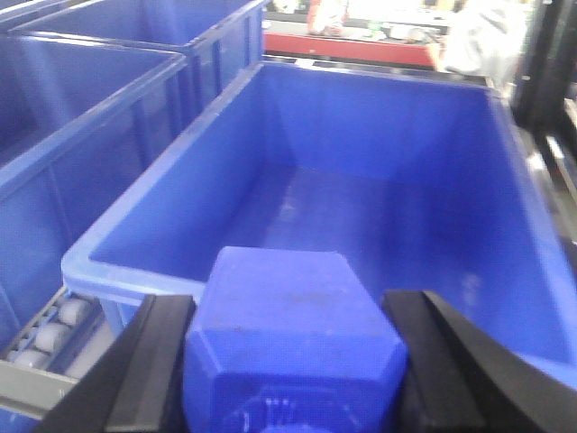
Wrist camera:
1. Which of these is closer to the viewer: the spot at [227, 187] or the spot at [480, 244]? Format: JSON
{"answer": "spot at [480, 244]"}
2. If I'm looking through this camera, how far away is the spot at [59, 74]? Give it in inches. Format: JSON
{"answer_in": 30.1}
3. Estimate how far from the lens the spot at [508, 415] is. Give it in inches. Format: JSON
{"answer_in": 2.6}
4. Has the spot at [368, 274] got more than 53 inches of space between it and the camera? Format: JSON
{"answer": false}
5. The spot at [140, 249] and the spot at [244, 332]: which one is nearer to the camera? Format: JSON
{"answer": "spot at [244, 332]"}
